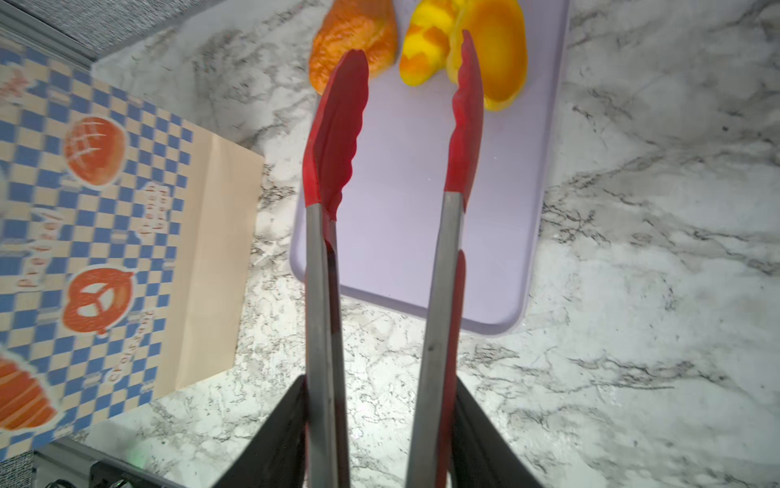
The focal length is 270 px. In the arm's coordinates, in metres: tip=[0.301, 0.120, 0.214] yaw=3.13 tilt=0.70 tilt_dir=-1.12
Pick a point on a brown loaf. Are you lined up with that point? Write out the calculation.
Brown loaf: at (96, 141)
Going straight down, the gripper lands at: (381, 392)
Gap right in the picture ≈ -0.262 m
Gap up in the picture ≈ 0.141 m
Picture right, in the arm's axes = (cos(yaw), sin(yaw)) = (cos(3.13), sin(3.13)) = (-1.000, 0.012)
Picture up, in the arm's axes = (-sin(yaw), cos(yaw)) = (-0.012, -1.000)
Move = gap right × picture right + gap up × picture up = -0.262 × (-1.000, 0.012) + 0.141 × (-0.012, -1.000) = (0.260, -0.144) m
New position = tip + move = (0.301, 0.120) + (0.260, -0.144) = (0.561, -0.024) m
Length of the move = √(0.260² + (-0.144)²) = 0.297 m
Lined up (within 0.02 m)? 0.297 ≥ 0.02, so no
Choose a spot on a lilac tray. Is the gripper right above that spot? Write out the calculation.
Lilac tray: at (394, 190)
Going straight down, the gripper lands at: (381, 392)
Gap right in the picture ≈ -0.058 m, ignoring height (the point only appears right of the landing spot because of the viewpoint)
Gap up in the picture ≈ 0.133 m
Picture right, in the arm's axes = (cos(yaw), sin(yaw)) = (cos(3.13), sin(3.13)) = (-1.000, 0.012)
Picture up, in the arm's axes = (-sin(yaw), cos(yaw)) = (-0.012, -1.000)
Move = gap right × picture right + gap up × picture up = -0.058 × (-1.000, 0.012) + 0.133 × (-0.012, -1.000) = (0.056, -0.134) m
New position = tip + move = (0.301, 0.120) + (0.056, -0.134) = (0.357, -0.014) m
Length of the move = √(0.056² + (-0.134)²) = 0.145 m
Lined up (within 0.02 m)? 0.145 ≥ 0.02, so no
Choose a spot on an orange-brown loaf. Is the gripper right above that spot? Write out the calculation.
Orange-brown loaf: at (358, 24)
Going straight down, the gripper lands at: (381, 392)
Gap right in the picture ≈ -0.079 m
Gap up in the picture ≈ 0.292 m
Picture right, in the arm's axes = (cos(yaw), sin(yaw)) = (cos(3.13), sin(3.13)) = (-1.000, 0.012)
Picture up, in the arm's axes = (-sin(yaw), cos(yaw)) = (-0.012, -1.000)
Move = gap right × picture right + gap up × picture up = -0.079 × (-1.000, 0.012) + 0.292 × (-0.012, -1.000) = (0.075, -0.293) m
New position = tip + move = (0.301, 0.120) + (0.075, -0.293) = (0.376, -0.173) m
Length of the move = √(0.075² + (-0.293)²) = 0.302 m
Lined up (within 0.02 m)? 0.302 ≥ 0.02, so no
